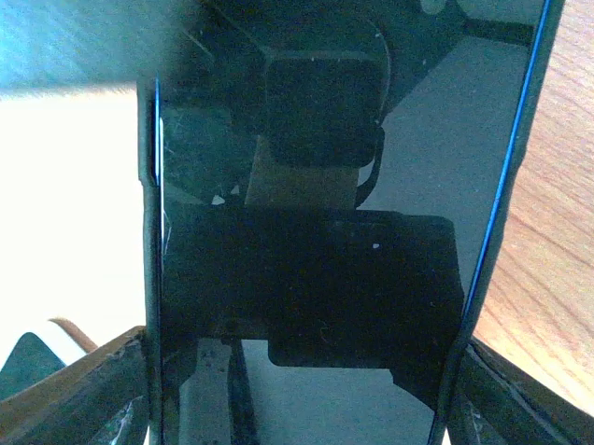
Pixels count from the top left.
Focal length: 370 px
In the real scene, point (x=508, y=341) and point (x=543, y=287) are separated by one inch, point to point.
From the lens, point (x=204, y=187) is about three inches away.
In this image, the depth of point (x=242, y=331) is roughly three inches.
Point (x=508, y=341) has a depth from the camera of five inches.
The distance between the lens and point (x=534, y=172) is five inches.
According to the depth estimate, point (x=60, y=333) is eight inches from the camera.
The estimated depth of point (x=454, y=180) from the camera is three inches.
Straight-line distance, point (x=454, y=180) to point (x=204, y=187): two inches.
